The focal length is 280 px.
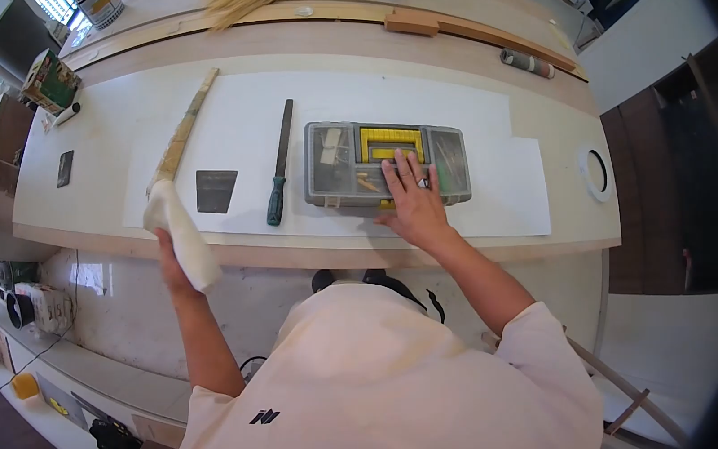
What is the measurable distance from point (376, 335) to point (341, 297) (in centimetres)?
10.0

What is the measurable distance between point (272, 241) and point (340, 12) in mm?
685

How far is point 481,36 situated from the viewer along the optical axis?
673mm

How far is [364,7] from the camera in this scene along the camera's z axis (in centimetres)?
65.0

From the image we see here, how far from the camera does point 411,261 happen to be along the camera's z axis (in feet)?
2.015

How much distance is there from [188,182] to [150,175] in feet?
0.359

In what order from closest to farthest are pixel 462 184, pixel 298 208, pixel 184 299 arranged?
pixel 184 299 → pixel 462 184 → pixel 298 208

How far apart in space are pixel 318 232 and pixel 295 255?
73mm

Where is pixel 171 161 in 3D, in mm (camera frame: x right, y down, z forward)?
(-441, -146, 533)

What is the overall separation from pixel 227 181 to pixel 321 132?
0.819ft

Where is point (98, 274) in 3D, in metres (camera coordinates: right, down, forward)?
(-1.619, 0.351, 1.136)

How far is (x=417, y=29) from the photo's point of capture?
651 millimetres

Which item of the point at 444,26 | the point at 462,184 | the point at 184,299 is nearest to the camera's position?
the point at 184,299

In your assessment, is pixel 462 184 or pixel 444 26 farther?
pixel 444 26

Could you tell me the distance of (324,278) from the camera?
1.343 meters

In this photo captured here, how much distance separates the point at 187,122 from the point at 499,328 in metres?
0.777

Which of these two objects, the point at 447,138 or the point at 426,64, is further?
the point at 426,64

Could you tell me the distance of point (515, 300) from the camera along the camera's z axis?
0.358 metres

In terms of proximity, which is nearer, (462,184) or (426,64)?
(462,184)

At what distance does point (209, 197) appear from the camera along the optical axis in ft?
1.815

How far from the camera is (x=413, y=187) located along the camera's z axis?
0.461m

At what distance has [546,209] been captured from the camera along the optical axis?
0.669 m

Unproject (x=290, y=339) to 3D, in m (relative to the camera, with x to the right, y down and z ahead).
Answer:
(-0.089, 0.154, 0.337)
